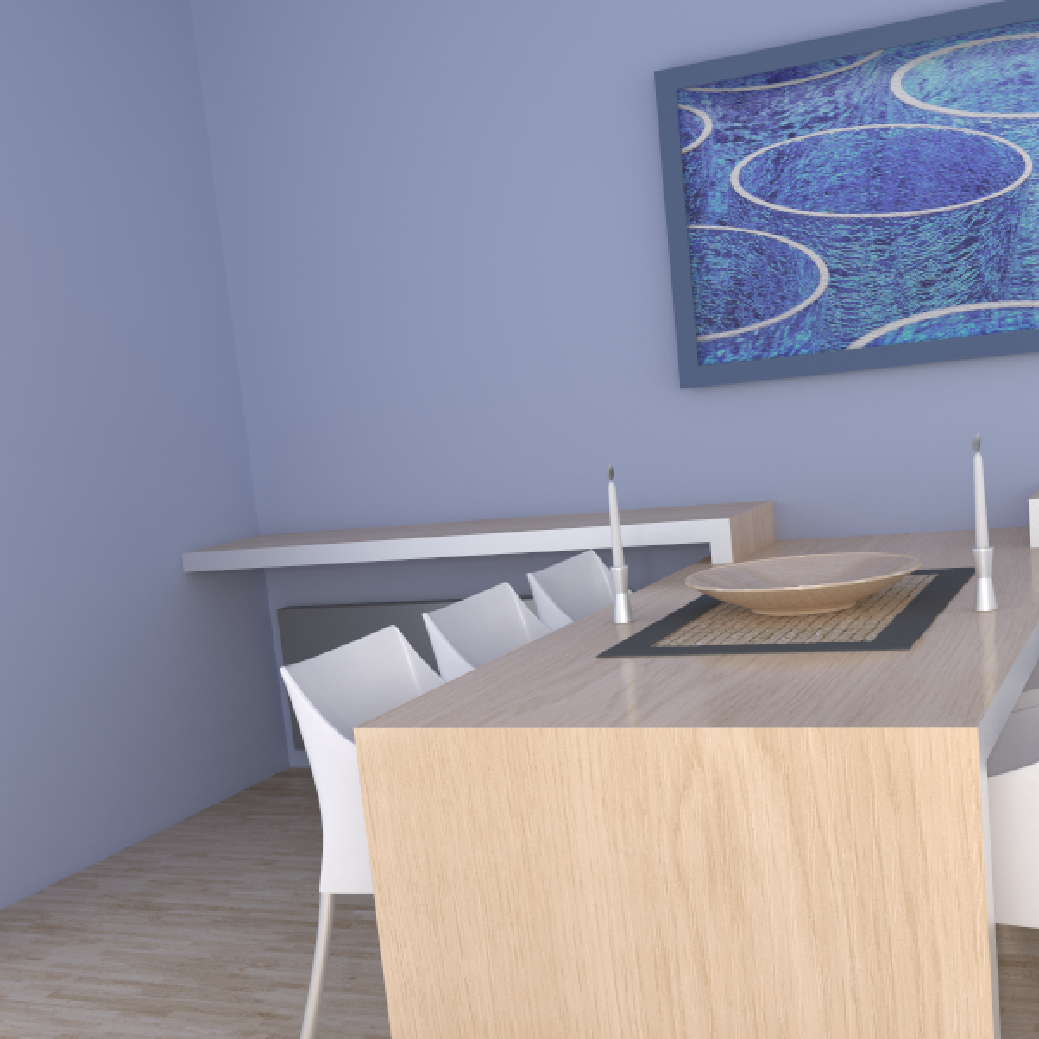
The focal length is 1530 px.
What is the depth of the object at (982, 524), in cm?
299.9
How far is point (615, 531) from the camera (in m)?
3.32
